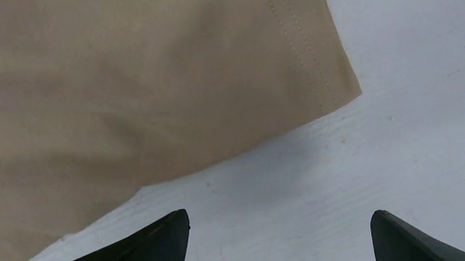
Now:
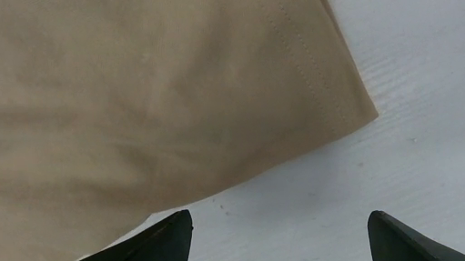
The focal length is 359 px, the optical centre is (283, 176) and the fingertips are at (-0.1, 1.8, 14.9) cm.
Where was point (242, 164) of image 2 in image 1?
[231, 138]
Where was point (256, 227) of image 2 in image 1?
[241, 205]
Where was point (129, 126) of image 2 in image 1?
[118, 96]
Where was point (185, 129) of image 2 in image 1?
[176, 101]
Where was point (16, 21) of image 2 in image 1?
out of view
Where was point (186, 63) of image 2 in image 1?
[179, 32]
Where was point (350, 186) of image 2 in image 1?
[333, 162]
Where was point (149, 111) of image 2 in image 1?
[139, 81]
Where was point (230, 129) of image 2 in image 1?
[222, 102]
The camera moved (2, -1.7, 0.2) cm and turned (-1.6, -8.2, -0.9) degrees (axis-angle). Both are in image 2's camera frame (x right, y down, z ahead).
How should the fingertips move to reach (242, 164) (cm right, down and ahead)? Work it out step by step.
Match in image 1: (231, 138)
Lens distortion: small
Corrected for the turn = (231, 138) rotated by (1.6, 8.2, 0.9) degrees = (283, 128)
Disparity in x = 283 − 242 = 41 px
Pixels from centre = 283 − 283 = 0 px
Depth = (focal length × move right − pixels from centre × move ahead) / disparity = (359 × 2 − 0 × 0.2) / 41 = (718 − 0) / 41 = 718 / 41 = 17.5 cm
Right of the camera = (x − centre x) × depth / focal length = (242 − 283) × 17.5 / 359 = -2.0 cm
Down from the camera = (y − centre y) × depth / focal length = (164 − 176) × 17.5 / 359 = -0.6 cm
From the fingertips = (right, down, depth) − fingertips = (-2.0, -0.6, 17.5) − (-0.1, 1.8, 14.9) = (-1.9, -2.4, 2.6) cm
Would the fingertips close on that exact spot? no
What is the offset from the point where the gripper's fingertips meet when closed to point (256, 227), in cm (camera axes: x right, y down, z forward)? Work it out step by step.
Match in image 1: (241, 205)
Lens distortion: small
Corrected for the turn = (241, 205) rotated by (1.6, 8.2, 0.9) degrees = (292, 195)
Disparity in x = 292 − 256 = 36 px
Pixels from centre = 292 − 283 = 9 px
Depth = (focal length × move right − pixels from centre × move ahead) / disparity = (359 × 2 − 9 × 0.2) / 36 = (718 − 1.8) / 36 = 716.2 / 36 = 19.9 cm
Right of the camera = (x − centre x) × depth / focal length = (256 − 283) × 19.9 / 359 = -1.5 cm
Down from the camera = (y − centre y) × depth / focal length = (227 − 176) × 19.9 / 359 = 2.8 cm
From the fingertips = (right, down, depth) − fingertips = (-1.5, 2.8, 19.9) − (-0.1, 1.8, 14.9) = (-1.4, 1.0, 5.0) cm
Would the fingertips close on that exact spot? no
